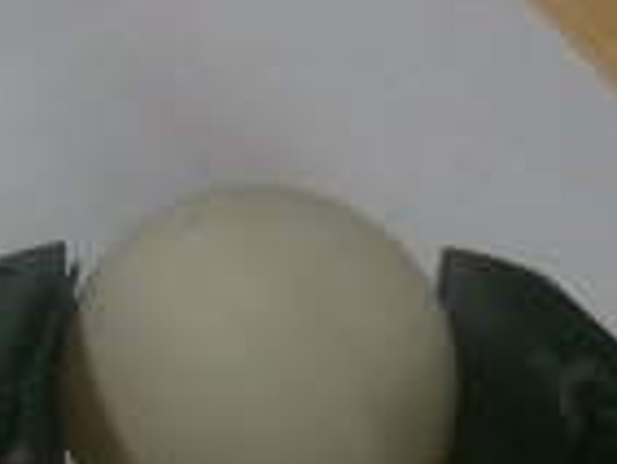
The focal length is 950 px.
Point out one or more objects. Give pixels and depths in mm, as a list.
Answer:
- cream-white ball (251,383): 82 mm

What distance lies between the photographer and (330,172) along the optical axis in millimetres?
312

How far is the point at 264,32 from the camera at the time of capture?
0.329 m

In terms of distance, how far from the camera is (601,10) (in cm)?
39.3

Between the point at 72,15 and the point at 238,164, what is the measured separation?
0.246 feet

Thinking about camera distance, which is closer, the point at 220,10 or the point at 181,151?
the point at 181,151

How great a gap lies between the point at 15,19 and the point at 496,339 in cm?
25.4

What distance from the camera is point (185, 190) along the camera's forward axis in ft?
0.970

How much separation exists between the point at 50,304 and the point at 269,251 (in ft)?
0.079

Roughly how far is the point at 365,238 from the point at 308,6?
0.840 feet

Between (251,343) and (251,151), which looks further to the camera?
(251,151)

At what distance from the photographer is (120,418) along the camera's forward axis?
0.278 ft

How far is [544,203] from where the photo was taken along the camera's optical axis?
328 mm

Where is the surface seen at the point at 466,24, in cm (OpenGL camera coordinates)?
(5.4, 7.3, -35.4)

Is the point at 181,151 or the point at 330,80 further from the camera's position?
the point at 330,80

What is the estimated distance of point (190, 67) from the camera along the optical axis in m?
0.314

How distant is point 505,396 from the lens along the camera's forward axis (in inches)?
3.46

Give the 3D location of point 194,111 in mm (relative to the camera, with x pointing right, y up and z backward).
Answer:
(-37, 39, -308)
